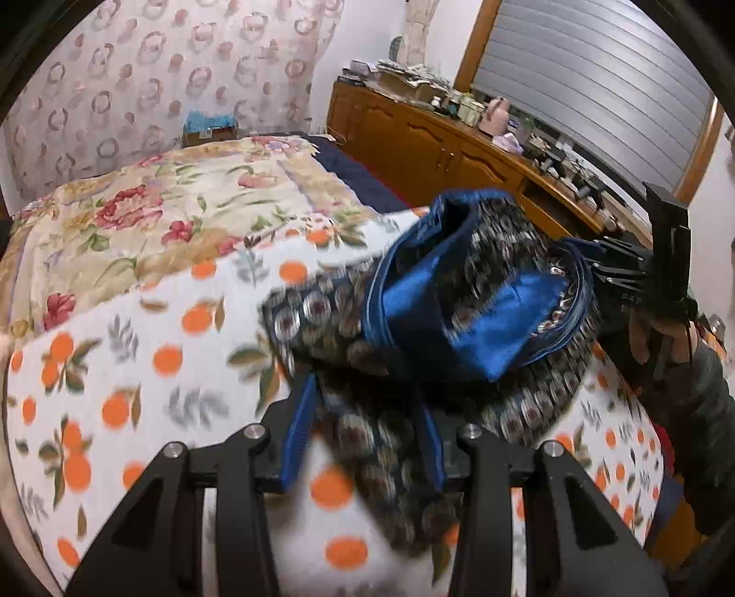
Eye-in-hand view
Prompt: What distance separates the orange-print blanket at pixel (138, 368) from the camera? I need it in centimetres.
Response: Maybe 12.4 cm.

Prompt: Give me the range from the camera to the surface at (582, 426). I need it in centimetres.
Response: Maybe 17.0 cm.

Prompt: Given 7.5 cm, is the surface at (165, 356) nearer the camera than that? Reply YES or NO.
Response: NO

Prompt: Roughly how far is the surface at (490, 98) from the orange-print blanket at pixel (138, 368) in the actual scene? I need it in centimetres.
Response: Roughly 191.5 cm in a straight line.

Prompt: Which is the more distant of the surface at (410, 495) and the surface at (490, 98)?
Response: The surface at (490, 98) is deeper.

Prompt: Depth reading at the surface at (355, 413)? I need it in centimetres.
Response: Approximately 12.0 cm.

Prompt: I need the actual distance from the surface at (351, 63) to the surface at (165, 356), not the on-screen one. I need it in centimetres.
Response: 210.6 cm or so.

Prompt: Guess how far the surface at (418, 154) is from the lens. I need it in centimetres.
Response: Its depth is about 131.1 cm.

